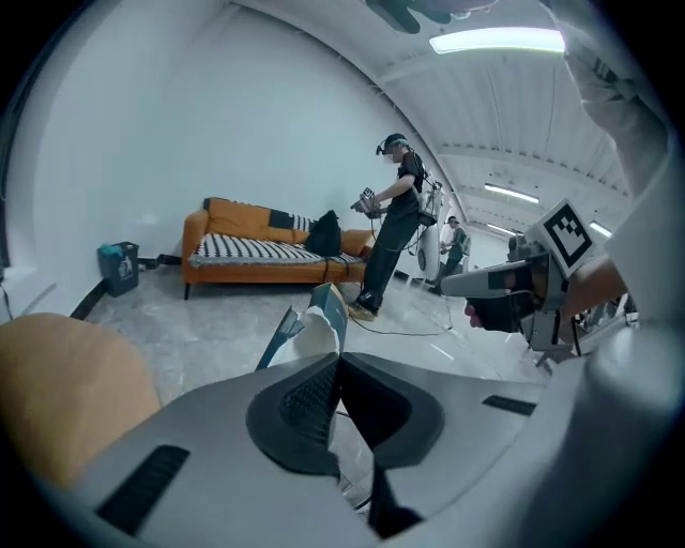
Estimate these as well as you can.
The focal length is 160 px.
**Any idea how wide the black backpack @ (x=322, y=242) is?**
~269 mm

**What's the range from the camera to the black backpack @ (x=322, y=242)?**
~1335 mm

